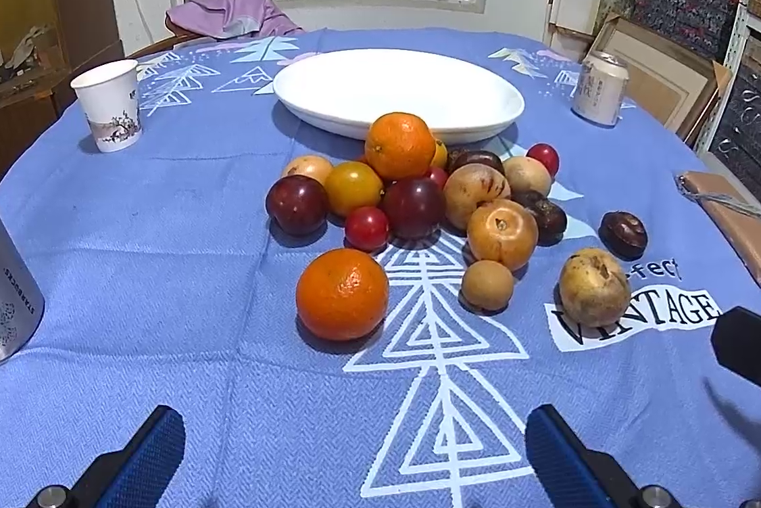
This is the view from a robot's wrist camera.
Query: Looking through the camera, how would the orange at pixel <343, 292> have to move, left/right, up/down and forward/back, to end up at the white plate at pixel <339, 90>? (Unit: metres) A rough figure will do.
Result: left by 0.01 m / up by 0.23 m / forward by 0.24 m
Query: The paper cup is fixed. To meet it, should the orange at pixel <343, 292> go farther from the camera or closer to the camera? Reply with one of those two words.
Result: farther
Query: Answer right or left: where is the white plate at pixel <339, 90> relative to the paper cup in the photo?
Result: right
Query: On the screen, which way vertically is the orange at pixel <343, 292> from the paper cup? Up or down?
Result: down
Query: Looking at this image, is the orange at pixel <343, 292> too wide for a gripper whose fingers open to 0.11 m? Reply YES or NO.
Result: NO
